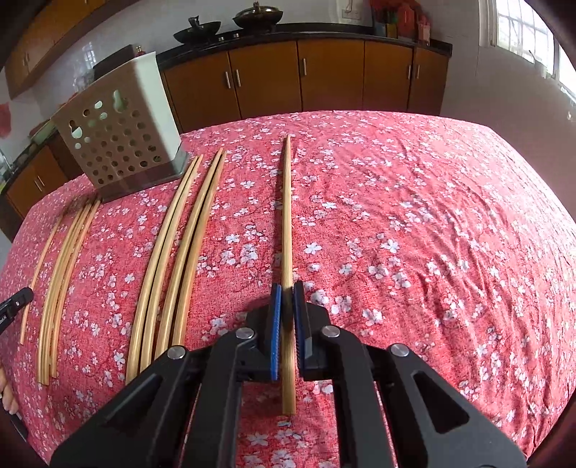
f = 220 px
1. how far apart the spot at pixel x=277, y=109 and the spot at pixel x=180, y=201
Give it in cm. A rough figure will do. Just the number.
125
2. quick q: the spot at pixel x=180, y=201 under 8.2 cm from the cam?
No
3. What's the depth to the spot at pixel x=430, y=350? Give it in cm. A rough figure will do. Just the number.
9
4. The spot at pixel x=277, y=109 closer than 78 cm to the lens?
No
